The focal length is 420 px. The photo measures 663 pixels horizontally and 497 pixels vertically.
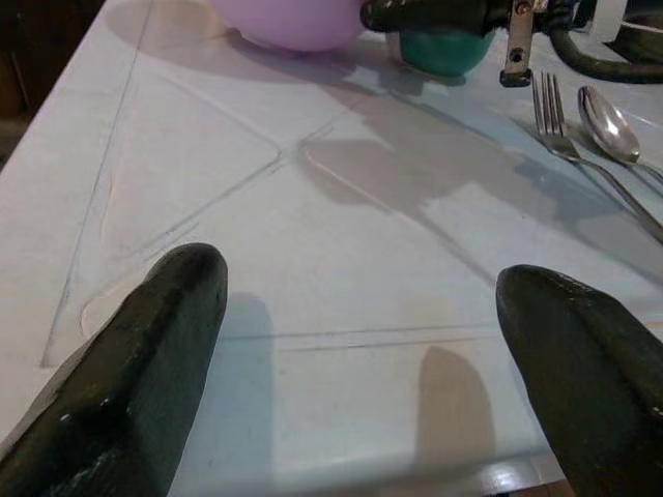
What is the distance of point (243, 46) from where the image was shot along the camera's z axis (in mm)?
263

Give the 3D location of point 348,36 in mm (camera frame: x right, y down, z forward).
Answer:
(8, -123, 241)

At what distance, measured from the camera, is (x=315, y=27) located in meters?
0.224

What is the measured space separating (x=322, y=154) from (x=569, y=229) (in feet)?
0.379

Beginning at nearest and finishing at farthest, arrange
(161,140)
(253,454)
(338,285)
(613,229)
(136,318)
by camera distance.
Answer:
(136,318) < (253,454) < (338,285) < (161,140) < (613,229)

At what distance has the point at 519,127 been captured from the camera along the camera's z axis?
0.266 m

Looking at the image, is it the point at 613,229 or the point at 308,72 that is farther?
the point at 308,72

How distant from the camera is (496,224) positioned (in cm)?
17.7

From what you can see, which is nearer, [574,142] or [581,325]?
[581,325]

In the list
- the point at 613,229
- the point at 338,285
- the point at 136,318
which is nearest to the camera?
the point at 136,318

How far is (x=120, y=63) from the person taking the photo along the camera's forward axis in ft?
0.688

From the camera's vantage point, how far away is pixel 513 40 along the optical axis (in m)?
0.195

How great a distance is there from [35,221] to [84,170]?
29 mm

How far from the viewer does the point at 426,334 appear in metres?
0.123

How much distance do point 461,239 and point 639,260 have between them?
0.086 m

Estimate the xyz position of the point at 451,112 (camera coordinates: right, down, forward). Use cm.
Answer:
(7.2, -8.5, 25.9)

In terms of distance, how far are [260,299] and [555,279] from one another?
0.245ft

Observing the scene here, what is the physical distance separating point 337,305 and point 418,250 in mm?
44

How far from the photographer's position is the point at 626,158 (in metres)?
0.266

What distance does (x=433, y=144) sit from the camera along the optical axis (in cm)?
22.0

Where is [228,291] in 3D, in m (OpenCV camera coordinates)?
(-0.030, 0.012, 0.119)

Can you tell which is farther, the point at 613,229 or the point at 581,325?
the point at 613,229

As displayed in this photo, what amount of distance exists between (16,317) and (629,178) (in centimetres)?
29.7
